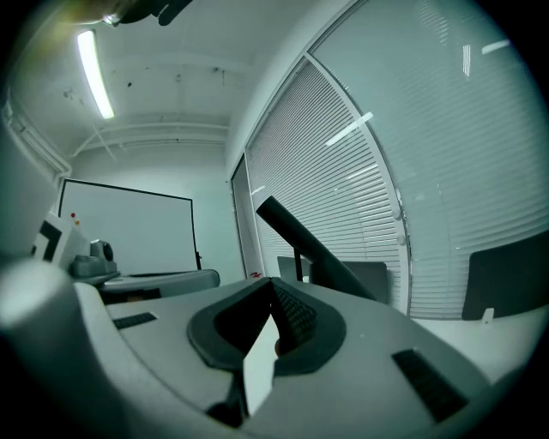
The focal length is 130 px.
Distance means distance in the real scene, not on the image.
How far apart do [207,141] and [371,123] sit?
9.225 ft

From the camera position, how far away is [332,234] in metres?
0.637

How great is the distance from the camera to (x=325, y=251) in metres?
0.233

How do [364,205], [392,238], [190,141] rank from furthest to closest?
[190,141]
[364,205]
[392,238]

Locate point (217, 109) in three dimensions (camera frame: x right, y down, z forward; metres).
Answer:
(-1.026, -1.929, 1.793)

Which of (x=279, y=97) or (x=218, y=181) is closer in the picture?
(x=279, y=97)

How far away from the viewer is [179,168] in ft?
6.349

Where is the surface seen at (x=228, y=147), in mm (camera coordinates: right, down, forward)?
(-862, -1309, 2154)

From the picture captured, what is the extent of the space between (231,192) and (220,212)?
16.78 inches

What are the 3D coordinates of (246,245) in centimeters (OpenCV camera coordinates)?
(-48.3, 47.6, 213.6)

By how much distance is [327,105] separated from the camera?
544mm

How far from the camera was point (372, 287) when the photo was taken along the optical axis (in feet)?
1.428

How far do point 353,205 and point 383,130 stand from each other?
0.341 m

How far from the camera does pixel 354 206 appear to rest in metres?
0.525

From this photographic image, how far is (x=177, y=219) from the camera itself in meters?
1.072

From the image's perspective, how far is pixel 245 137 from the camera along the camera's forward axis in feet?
4.770

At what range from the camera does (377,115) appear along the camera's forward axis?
36.3 centimetres

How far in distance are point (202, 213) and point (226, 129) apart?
1.758m

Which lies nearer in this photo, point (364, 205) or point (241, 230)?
point (364, 205)

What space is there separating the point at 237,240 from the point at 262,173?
134.9 centimetres

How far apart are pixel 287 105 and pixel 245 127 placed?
0.849m

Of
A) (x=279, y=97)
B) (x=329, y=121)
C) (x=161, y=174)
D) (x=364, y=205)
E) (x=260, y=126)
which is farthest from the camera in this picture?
(x=161, y=174)

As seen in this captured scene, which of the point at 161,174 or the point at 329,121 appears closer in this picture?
the point at 329,121
